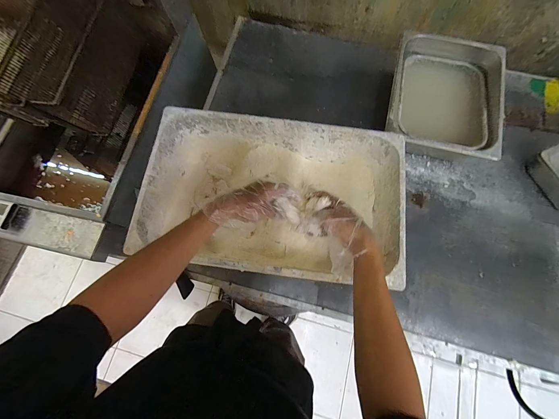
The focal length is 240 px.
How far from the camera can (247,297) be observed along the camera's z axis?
84.0 centimetres

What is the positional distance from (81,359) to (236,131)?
481mm

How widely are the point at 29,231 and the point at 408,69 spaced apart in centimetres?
110.9

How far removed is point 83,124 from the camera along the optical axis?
74.4cm

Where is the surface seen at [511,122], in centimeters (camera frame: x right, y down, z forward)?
(67.2, -25.3, 69.8)

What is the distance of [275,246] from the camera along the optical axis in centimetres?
56.7

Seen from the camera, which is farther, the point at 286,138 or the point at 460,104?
the point at 460,104

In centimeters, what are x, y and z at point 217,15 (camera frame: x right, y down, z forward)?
(-30.6, -96.1, 119.2)

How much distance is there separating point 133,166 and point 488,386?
1793 mm

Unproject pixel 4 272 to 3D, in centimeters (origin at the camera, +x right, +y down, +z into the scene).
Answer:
(-182.8, 42.1, 160.0)

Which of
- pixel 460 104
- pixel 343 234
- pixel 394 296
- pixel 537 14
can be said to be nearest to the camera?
pixel 343 234

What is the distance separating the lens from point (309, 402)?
1.545ft

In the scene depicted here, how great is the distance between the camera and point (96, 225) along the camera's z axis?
557 millimetres

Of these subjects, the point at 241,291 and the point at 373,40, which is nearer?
the point at 241,291

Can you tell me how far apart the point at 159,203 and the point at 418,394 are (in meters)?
0.55

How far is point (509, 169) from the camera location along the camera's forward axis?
0.66 metres

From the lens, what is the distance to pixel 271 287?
1.888 feet

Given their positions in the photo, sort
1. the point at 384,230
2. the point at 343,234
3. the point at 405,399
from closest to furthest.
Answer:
the point at 405,399 < the point at 343,234 < the point at 384,230

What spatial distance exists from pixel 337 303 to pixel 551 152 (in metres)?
0.65

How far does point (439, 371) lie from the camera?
122.5cm

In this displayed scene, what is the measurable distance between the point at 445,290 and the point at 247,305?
59.6cm

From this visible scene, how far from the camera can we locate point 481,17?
0.94 metres

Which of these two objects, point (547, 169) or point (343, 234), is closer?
point (343, 234)
